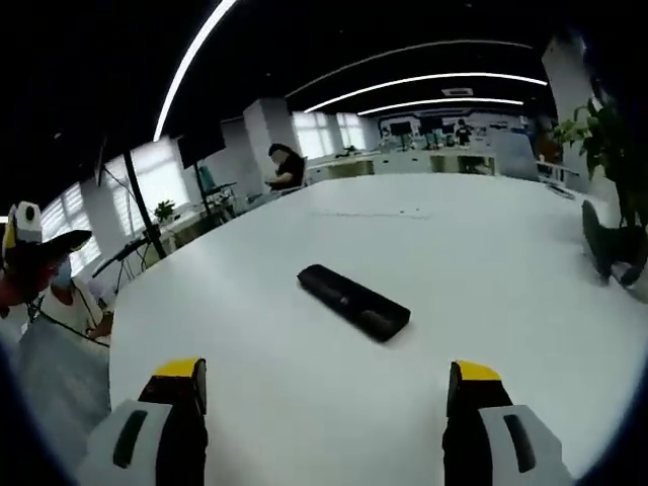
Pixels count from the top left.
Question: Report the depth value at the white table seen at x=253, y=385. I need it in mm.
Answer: Estimated at 161 millimeters.

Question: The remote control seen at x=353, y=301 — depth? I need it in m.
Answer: Estimated at 0.211 meters.

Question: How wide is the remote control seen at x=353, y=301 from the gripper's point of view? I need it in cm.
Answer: Around 4.0 centimeters, I'd say.

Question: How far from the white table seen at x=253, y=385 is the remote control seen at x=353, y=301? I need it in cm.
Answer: About 12.8 centimeters.

